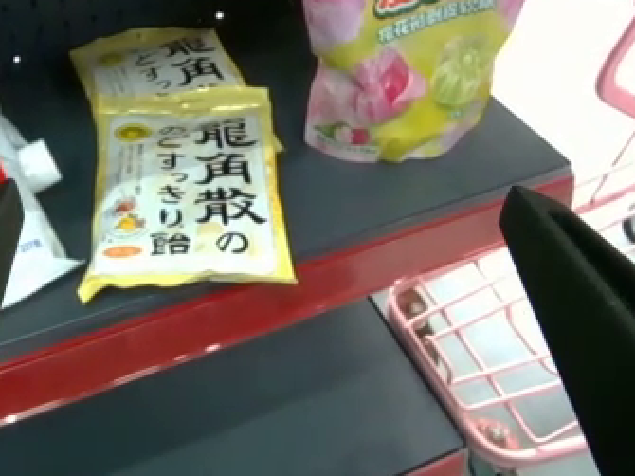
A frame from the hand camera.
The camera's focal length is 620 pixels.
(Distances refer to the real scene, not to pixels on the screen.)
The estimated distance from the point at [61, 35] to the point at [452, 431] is 630mm.
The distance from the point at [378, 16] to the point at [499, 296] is 724mm.
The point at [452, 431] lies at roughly 794mm from the camera.
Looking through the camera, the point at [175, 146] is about 432mm away.
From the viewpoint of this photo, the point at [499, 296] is 1055mm away.
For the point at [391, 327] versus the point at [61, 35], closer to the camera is the point at [61, 35].
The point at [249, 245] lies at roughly 384mm from the camera.
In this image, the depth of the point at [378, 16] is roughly 418mm.
